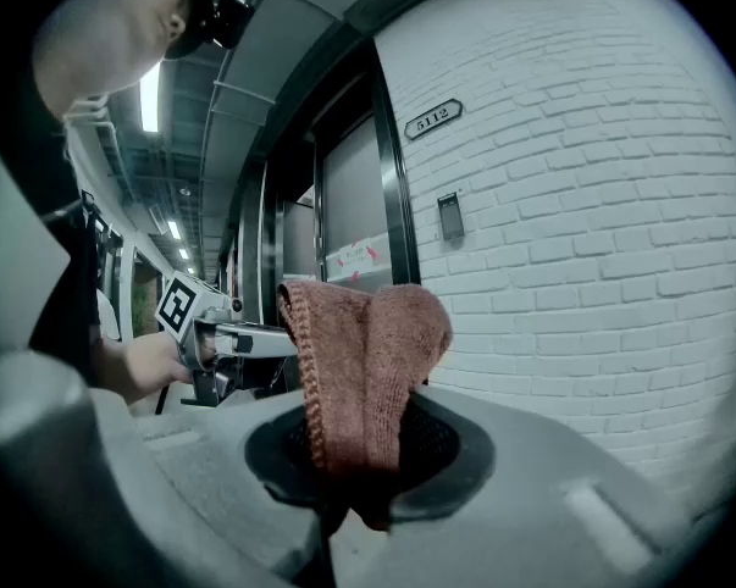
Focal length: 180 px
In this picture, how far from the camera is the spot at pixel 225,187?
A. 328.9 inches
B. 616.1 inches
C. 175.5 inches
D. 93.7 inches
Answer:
D
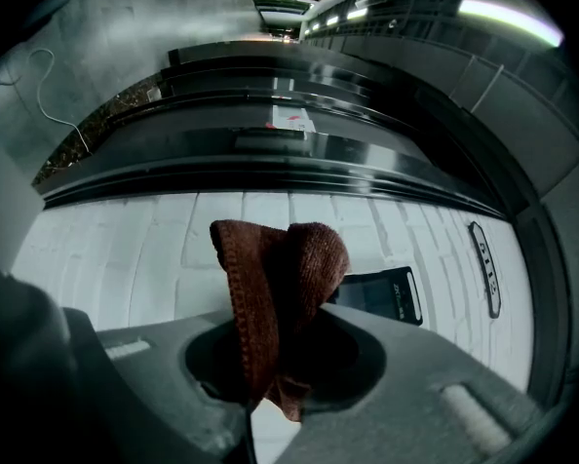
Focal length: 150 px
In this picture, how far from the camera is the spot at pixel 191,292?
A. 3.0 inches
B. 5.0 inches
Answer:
B
